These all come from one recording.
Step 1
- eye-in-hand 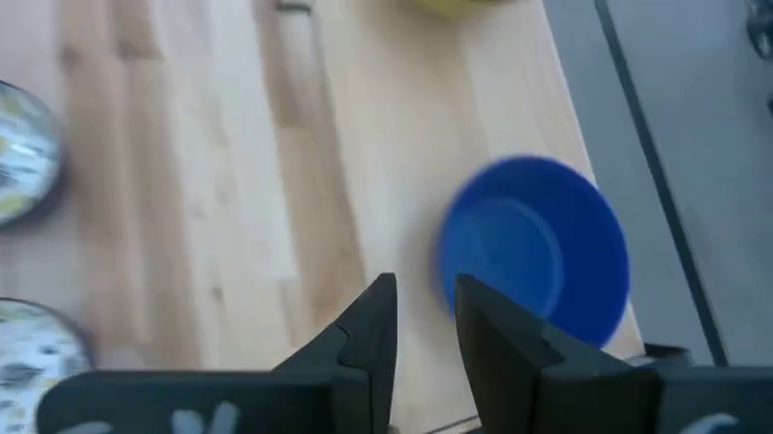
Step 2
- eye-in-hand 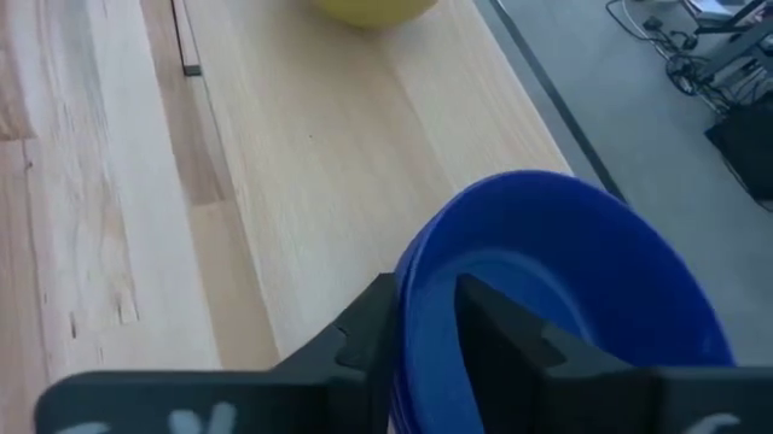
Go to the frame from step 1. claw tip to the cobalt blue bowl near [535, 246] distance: 7.7 inches
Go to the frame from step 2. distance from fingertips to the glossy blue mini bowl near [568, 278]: 2.9 inches
